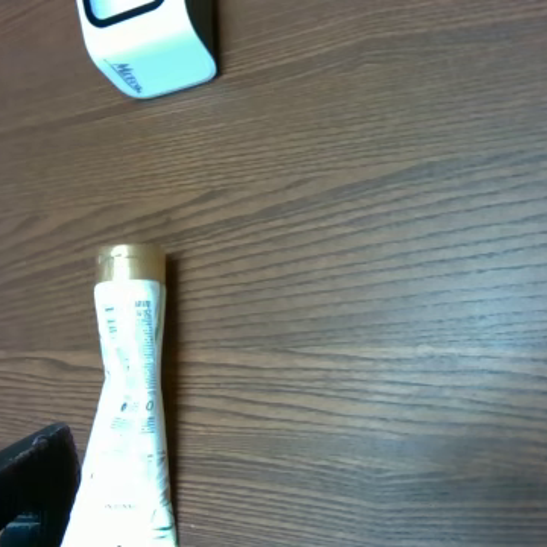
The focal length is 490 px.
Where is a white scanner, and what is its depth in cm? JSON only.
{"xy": [146, 37], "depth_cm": 35.3}
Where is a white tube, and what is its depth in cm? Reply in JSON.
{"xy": [123, 506], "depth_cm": 30.9}
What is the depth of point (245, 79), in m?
0.386
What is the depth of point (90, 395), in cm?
37.6
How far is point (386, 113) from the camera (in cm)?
34.0
